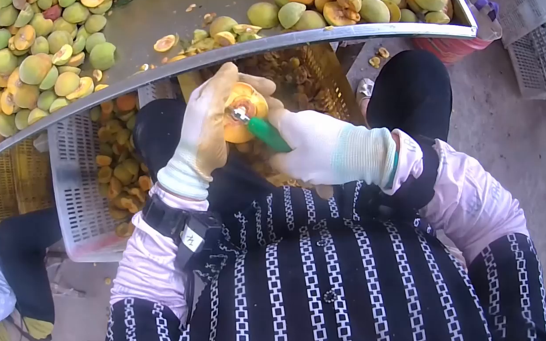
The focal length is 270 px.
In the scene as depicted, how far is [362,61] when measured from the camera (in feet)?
2.760

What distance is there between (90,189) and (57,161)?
17.5 cm

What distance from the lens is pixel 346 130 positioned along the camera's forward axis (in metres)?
0.237

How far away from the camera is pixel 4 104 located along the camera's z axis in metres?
0.374

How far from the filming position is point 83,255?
1.948 ft

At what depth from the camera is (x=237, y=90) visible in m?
0.268

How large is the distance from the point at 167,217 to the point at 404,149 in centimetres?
23.9

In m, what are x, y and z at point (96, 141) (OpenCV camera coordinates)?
(-0.612, -0.116, 0.800)

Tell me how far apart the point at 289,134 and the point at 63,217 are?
703 millimetres

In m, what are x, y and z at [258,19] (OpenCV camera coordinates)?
(-0.013, -0.266, 0.424)

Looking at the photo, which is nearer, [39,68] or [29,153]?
[39,68]

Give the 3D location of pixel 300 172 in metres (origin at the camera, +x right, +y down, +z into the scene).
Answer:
(0.025, 0.001, 0.248)

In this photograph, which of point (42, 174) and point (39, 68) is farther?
point (42, 174)

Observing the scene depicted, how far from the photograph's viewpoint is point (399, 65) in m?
0.397

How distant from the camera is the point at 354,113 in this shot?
1.863ft

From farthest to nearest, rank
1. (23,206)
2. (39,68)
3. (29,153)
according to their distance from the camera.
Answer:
(29,153) > (23,206) > (39,68)

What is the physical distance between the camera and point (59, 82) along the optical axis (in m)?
0.404

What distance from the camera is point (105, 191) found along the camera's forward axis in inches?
30.69

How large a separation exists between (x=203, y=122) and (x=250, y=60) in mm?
652

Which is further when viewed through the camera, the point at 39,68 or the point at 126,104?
the point at 126,104

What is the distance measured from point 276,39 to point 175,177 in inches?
10.55

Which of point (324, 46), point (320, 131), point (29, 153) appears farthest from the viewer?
point (29, 153)

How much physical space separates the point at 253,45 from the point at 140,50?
0.806 feet
